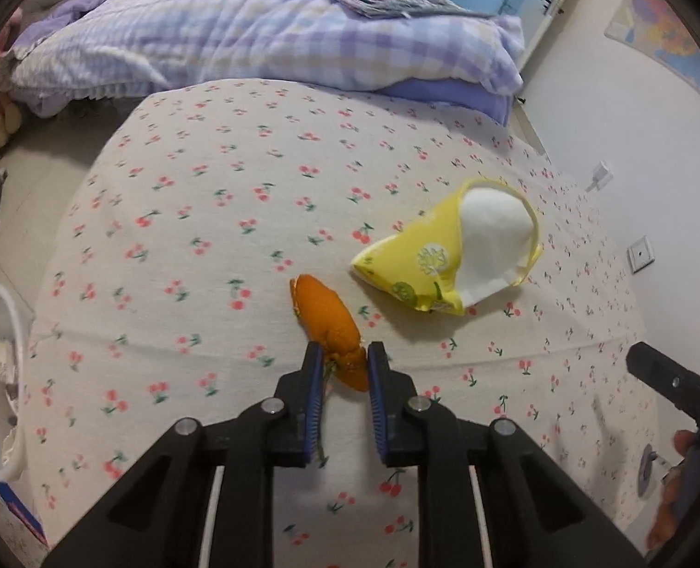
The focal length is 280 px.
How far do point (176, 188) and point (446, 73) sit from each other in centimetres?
30.6

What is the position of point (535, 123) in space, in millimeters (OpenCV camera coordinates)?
(1144, -977, 1258)

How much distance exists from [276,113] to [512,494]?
0.307 m

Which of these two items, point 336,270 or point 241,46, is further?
point 241,46

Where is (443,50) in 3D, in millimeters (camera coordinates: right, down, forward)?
(102, -249, 216)

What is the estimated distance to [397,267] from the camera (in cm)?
14.4

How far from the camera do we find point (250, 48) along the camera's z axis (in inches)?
10.21

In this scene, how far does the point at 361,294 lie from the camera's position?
171 millimetres

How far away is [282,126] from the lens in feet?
0.743

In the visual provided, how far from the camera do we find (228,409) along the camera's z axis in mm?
123

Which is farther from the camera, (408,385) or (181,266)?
(181,266)

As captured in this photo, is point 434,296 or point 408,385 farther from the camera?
point 434,296

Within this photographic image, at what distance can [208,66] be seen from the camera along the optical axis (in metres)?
0.282

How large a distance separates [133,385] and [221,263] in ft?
0.293

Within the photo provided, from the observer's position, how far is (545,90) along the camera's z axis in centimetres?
118.6

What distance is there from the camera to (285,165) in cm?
20.4

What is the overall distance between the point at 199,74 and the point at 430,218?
1.357ft

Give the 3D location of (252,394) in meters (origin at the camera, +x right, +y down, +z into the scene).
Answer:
(-0.049, 0.056, 0.129)

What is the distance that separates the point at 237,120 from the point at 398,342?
0.237 m

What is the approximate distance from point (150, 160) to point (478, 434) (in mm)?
279

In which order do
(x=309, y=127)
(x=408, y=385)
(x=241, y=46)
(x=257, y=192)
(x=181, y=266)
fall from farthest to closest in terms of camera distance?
(x=241, y=46), (x=309, y=127), (x=257, y=192), (x=181, y=266), (x=408, y=385)

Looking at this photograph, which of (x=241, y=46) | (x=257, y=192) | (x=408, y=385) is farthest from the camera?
(x=241, y=46)

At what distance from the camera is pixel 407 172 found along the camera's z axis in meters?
0.235
